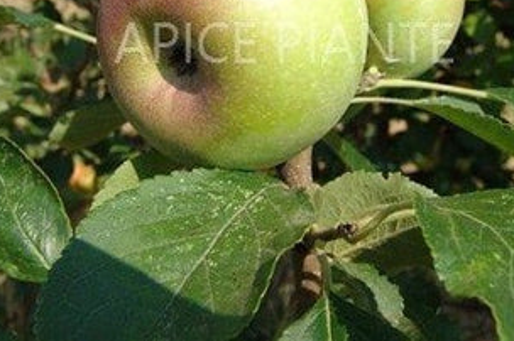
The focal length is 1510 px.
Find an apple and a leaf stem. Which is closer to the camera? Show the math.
Apple: pixel (234, 32), depth ≈ 38.1 cm
Leaf stem: pixel (430, 86), depth ≈ 46.1 cm
Comparison: 38.1 < 46.1
Closer to the camera: apple
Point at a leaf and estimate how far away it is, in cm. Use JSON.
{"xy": [7, 208], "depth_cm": 44.5}
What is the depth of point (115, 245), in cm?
37.1
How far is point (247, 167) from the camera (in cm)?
40.0
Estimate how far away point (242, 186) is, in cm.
38.8
